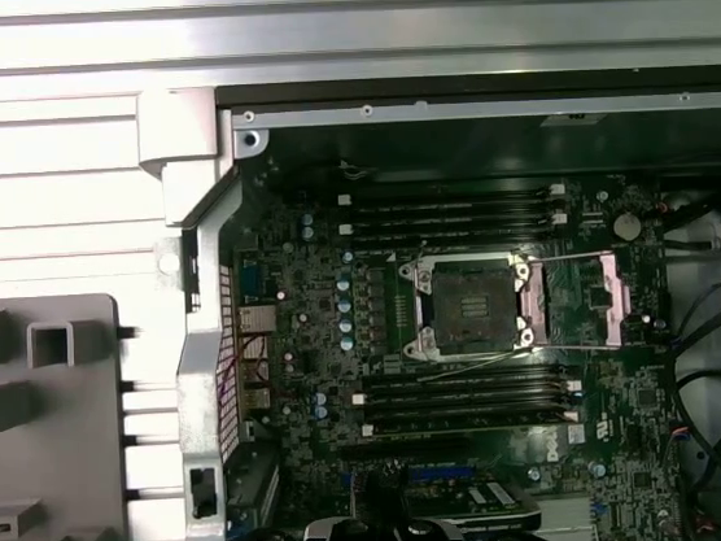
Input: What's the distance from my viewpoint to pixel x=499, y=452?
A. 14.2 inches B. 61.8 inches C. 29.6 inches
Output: A
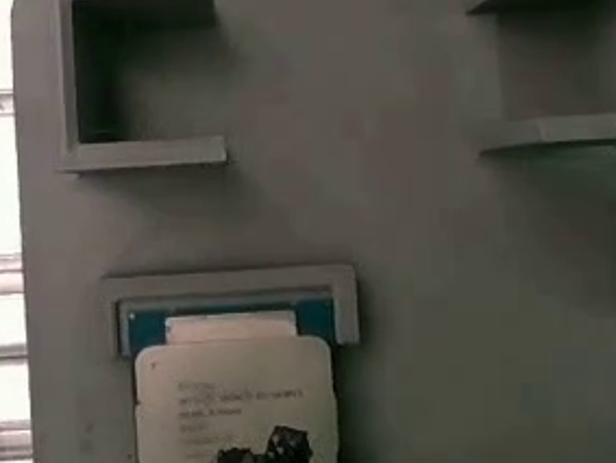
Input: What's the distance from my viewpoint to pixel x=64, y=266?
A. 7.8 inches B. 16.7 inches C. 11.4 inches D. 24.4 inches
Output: A
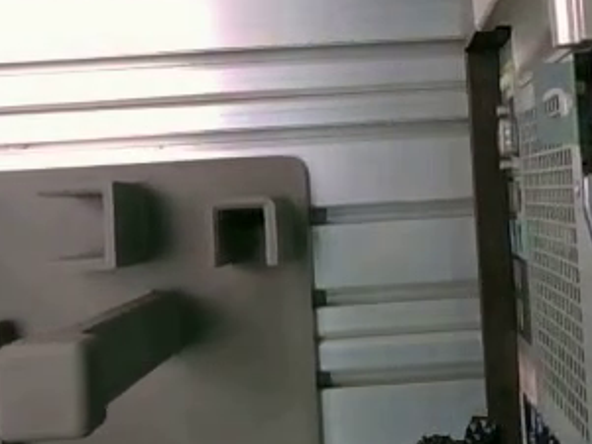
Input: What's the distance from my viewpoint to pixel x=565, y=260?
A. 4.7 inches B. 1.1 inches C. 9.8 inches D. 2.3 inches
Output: C
